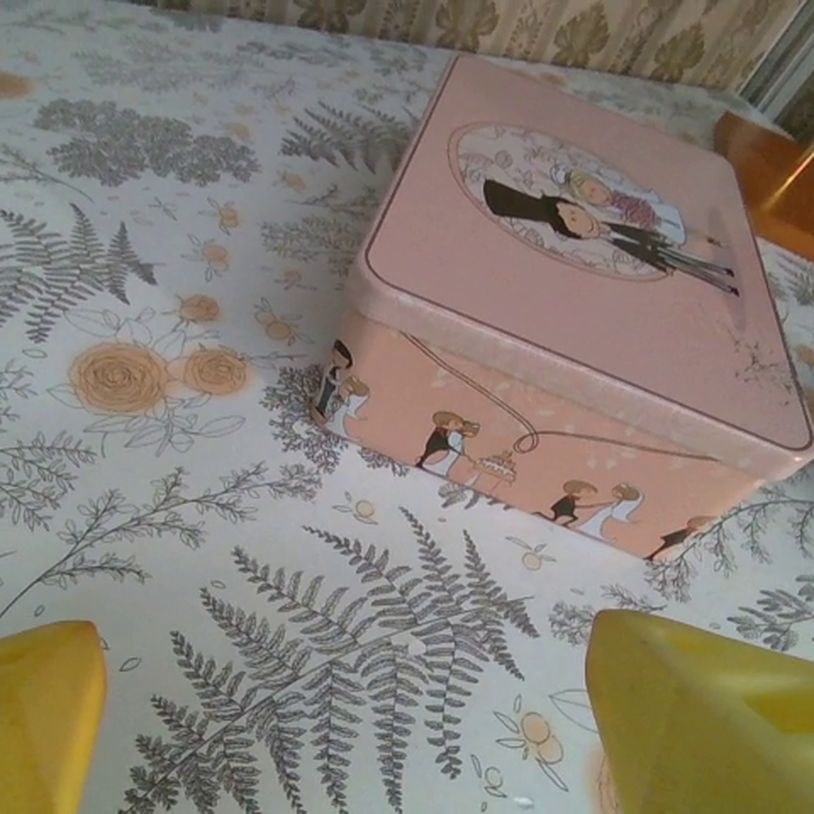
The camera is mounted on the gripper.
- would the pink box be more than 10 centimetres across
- Yep
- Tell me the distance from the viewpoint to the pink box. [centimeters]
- Roughly 24.1 centimetres
